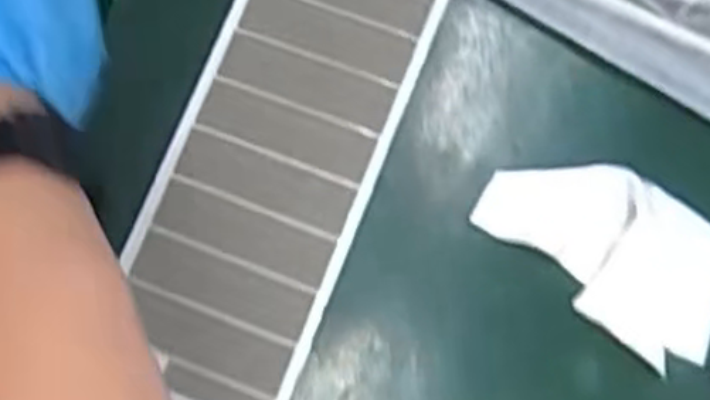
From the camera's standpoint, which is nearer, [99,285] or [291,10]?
[99,285]

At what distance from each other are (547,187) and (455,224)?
0.123ft

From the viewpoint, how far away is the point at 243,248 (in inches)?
15.26

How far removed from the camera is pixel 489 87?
41.0cm

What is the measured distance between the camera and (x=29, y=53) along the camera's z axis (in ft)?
1.009

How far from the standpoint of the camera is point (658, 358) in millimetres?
387

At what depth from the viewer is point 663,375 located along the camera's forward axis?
1.272 feet

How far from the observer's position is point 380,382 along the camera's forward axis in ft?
1.262

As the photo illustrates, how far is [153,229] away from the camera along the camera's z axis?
386 mm

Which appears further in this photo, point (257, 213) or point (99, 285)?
point (257, 213)

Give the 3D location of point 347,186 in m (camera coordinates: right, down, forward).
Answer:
(-0.004, -0.005, 0.392)

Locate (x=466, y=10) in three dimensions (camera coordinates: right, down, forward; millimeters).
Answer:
(44, -76, 416)

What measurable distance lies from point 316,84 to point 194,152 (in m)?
0.056

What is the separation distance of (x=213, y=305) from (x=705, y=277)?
182 mm

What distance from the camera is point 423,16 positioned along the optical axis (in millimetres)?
411

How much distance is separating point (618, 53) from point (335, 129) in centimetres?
11.4

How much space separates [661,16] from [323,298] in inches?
6.51

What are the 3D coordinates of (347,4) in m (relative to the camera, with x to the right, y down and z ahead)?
(-0.004, -0.079, 0.410)

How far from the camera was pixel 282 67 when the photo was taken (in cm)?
40.3

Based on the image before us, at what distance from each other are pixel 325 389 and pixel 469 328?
0.060m

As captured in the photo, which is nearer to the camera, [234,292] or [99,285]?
[99,285]
